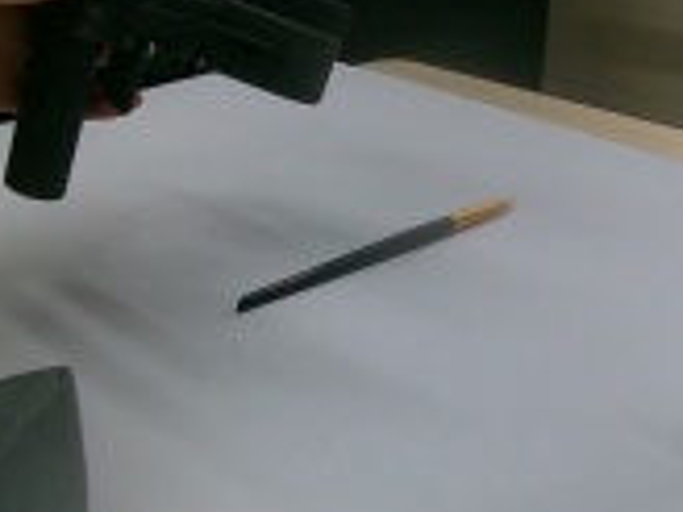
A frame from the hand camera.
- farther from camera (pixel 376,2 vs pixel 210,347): pixel 376,2
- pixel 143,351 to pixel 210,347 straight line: 2.4 centimetres
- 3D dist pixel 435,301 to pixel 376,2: 86.8 centimetres
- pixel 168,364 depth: 32.7 centimetres
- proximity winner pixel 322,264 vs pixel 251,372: pixel 251,372
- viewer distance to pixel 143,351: 33.6 centimetres
